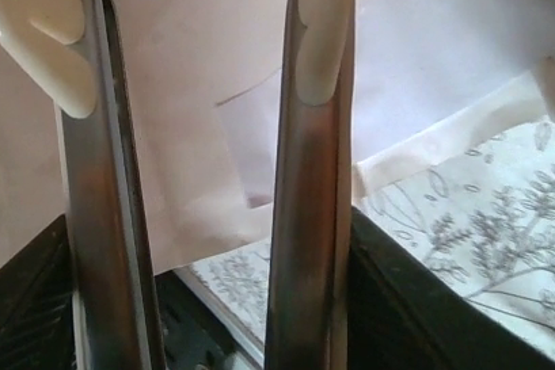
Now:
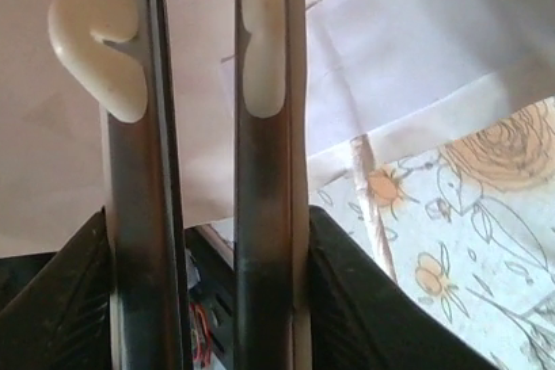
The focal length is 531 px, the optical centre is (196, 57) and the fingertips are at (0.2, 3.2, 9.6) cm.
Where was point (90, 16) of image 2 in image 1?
[27, 4]
